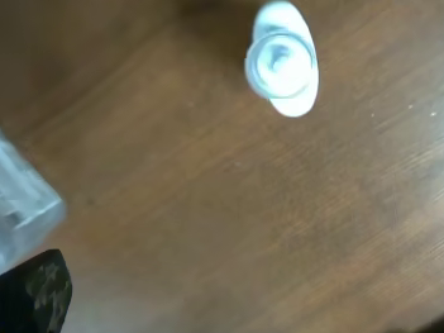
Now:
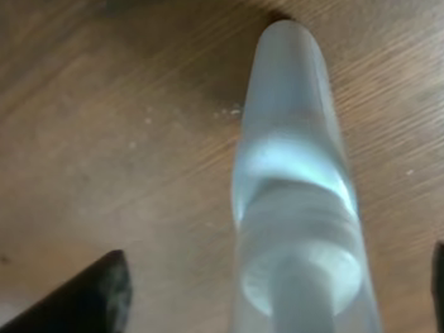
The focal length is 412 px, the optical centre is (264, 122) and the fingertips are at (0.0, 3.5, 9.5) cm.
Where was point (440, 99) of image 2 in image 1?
[383, 62]
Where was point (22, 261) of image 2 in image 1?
[102, 203]
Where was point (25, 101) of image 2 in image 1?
[129, 73]
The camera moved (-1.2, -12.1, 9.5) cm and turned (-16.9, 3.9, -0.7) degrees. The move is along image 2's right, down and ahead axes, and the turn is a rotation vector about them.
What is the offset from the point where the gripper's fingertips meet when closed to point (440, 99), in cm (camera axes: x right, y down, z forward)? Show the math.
Match in image 1: (383, 62)
Lens distortion: small
With the camera's turn undone = (383, 62) rotated by (16.9, -3.9, 0.7) degrees = (364, -68)
Shift in y = -68 - 99 = -167 px
Pixels from centre = -68 - 122 = -190 px
Depth = (focal length · move down - pixels from centre · move ahead) / shift = (412 · (-12.1) - (-190) · 9.5) / (-167) = (-4985.2 - (-1805)) / (-167) = -3180.2 / (-167) = 19.0 cm
Right of the camera = (x - centre x) · depth / focal length = (440 - 264) · 19.0 / 412 = 8.1 cm
Down from the camera = (y - centre y) · depth / focal length = (99 - 122) · 19.0 / 412 = -1.1 cm
From the fingertips = (right, down, depth) - fingertips = (8.1, -1.1, 19.0) - (0.0, 3.5, 9.5) = (8.1, -4.6, 9.5) cm
Is that point where the fingertips would close? no
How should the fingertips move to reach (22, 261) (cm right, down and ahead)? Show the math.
Match in image 1: (102, 203)
Lens distortion: small
With the camera's turn undone = (102, 203) rotated by (16.9, -3.9, 0.7) degrees = (71, 79)
Shift in y = 79 - 261 = -182 px
Pixels from centre = 79 - 122 = -43 px
Depth = (focal length · move down - pixels from centre · move ahead) / shift = (412 · (-12.1) - (-43) · 9.5) / (-182) = (-4985.2 - (-408.5)) / (-182) = -4576.7 / (-182) = 25.1 cm
Right of the camera ≈ -14.9 cm
Down from the camera ≈ 8.6 cm
From the fingertips = (right, down, depth) - fingertips = (-14.9, 8.6, 25.1) - (0.0, 3.5, 9.5) = (-14.9, 5.1, 15.6) cm
Is that point where the fingertips would close? no
